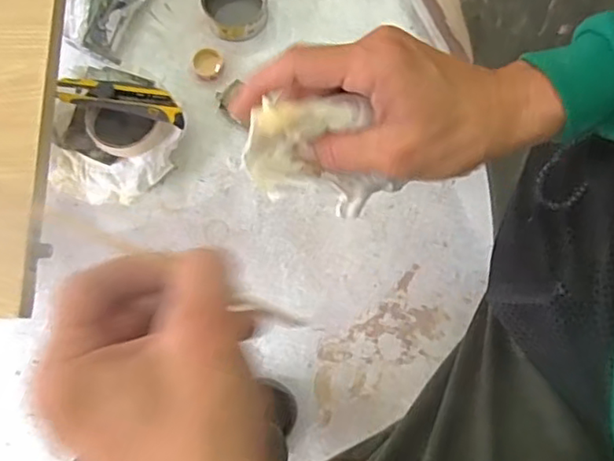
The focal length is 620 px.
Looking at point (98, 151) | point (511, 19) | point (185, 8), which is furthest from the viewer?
point (185, 8)

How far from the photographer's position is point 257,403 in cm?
22.2

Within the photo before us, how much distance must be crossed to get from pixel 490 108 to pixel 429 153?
0.126 ft

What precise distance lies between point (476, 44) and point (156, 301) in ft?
1.71

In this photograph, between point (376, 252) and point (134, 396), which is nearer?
point (134, 396)

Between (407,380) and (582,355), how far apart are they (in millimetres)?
367

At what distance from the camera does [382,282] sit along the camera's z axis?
746mm

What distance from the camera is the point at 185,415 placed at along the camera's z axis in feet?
0.69

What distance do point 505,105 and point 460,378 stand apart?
179 mm

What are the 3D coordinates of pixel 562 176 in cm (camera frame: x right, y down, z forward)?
(17.1, -3.6, 41.2)

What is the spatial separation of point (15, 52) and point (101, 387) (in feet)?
0.99

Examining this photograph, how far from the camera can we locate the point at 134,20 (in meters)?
0.82

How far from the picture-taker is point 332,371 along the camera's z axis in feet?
2.39

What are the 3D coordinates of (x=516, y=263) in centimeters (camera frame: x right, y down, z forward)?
(13.9, 2.1, 41.5)

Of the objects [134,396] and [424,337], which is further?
[424,337]

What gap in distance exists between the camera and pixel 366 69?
288 mm

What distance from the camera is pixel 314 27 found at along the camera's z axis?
79.8 cm

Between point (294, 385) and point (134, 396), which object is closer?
point (134, 396)

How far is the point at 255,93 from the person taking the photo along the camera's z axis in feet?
1.02

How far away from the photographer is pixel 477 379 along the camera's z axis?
39.4cm

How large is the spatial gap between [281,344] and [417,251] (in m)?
0.20

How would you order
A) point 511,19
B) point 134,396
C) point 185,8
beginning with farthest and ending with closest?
point 185,8 > point 511,19 > point 134,396

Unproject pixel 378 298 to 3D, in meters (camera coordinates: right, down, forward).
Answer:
(0.085, 0.079, 0.743)
